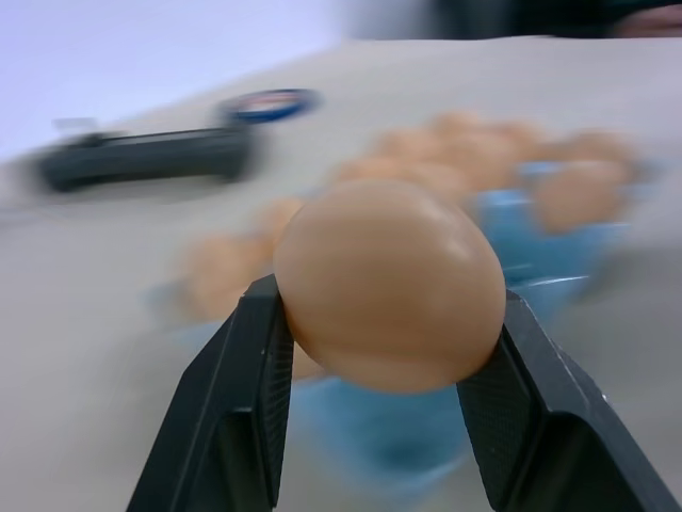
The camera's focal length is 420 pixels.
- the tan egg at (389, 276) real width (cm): 4
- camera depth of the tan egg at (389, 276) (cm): 7
